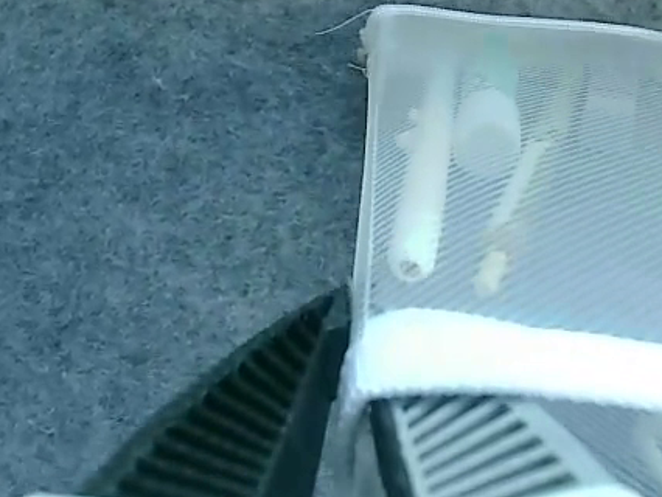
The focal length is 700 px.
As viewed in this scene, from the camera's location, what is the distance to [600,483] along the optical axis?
0.081 m

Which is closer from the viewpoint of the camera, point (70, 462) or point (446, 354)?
point (446, 354)

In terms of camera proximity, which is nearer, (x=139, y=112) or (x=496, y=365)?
(x=496, y=365)

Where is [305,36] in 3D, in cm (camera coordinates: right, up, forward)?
(-1.1, 8.8, 28.6)

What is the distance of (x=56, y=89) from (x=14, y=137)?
0.025 m

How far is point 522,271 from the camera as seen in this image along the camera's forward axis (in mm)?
231

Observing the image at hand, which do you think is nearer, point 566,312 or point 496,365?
point 496,365

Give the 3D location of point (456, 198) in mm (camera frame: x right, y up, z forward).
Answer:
(44, 18, 244)

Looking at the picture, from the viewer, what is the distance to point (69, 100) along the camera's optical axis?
28.8 cm

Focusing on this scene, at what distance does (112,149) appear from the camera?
28.3cm

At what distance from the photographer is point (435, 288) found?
0.749ft

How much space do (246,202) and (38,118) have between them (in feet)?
0.302

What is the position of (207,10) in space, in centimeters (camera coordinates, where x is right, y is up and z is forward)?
(-5.2, 10.0, 29.1)

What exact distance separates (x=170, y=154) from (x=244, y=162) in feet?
0.098

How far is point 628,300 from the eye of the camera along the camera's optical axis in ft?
0.725

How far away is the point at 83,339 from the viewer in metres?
0.271

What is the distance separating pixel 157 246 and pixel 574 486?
0.217 meters

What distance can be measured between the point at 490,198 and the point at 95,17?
0.590ft

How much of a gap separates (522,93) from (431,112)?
3.7 cm

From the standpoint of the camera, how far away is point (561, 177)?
0.809ft

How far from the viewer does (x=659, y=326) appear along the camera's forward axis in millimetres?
214
